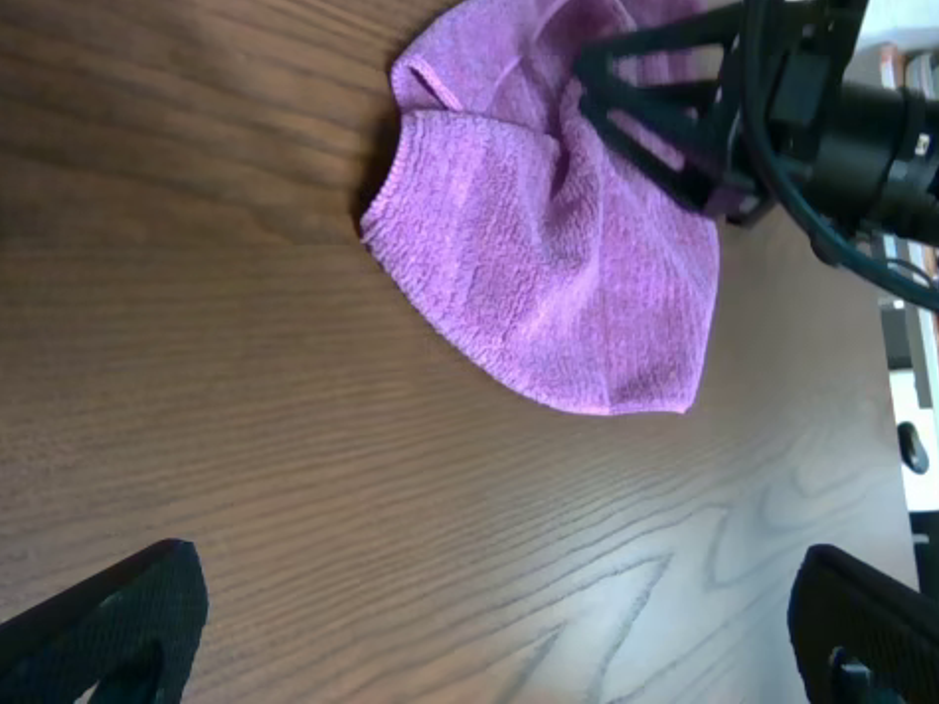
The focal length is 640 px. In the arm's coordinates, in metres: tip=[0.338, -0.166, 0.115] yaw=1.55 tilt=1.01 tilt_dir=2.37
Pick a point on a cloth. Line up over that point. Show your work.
Cloth: pixel (550, 260)
Going straight down, the gripper lands at: (155, 530)
Offset right in the picture ≈ 0.157 m
Offset up in the picture ≈ 0.118 m
Picture right, in the arm's axes = (cos(yaw), sin(yaw)) = (cos(1.55), sin(1.55)) = (0.021, 1.000)
Picture up, in the arm's axes = (-sin(yaw), cos(yaw)) = (-1.000, 0.021)
Move = offset right * picture right + offset up * picture up = 0.157 * (0.021, 1.000) + 0.118 * (-1.000, 0.021) = (-0.115, 0.159) m
Target = tip + move = (0.338, -0.166) + (-0.115, 0.159) = (0.223, -0.007) m
Length of the move = sqrt((-0.115)^2 + 0.159^2) = 0.196 m
Lined up already (within 0.02 m)? 0.196 >= 0.02, so no
